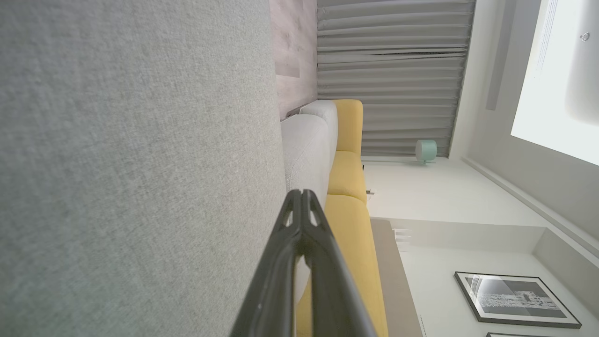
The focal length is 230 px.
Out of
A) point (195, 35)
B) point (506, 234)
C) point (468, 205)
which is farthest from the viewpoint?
point (468, 205)

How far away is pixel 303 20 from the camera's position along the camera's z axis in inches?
89.42

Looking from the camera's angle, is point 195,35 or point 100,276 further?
point 195,35

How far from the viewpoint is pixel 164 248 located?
0.131m

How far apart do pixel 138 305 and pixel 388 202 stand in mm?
2360

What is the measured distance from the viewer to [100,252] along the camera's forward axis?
0.319 feet

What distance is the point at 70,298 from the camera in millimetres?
86

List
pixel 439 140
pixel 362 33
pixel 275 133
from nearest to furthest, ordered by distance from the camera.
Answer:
pixel 275 133, pixel 362 33, pixel 439 140

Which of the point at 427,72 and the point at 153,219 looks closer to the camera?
the point at 153,219

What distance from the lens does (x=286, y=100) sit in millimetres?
1747

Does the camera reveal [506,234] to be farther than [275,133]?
Yes

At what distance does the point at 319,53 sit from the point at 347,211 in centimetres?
270.7

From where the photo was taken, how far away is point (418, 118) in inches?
133.63

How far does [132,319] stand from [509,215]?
8.889 feet

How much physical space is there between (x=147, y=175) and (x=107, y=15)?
74mm

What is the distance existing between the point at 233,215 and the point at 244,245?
0.040m

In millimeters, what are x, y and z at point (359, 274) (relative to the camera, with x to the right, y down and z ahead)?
(273, 439, 1032)

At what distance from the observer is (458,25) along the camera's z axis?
2.883m

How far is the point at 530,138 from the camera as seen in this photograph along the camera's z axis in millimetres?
2254

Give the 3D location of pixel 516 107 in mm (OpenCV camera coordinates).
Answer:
(2450, -791, 2460)

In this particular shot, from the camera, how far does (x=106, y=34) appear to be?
0.310 ft

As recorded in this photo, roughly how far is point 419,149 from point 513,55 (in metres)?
1.454

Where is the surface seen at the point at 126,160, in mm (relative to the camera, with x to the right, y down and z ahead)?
(-82, -8, 107)
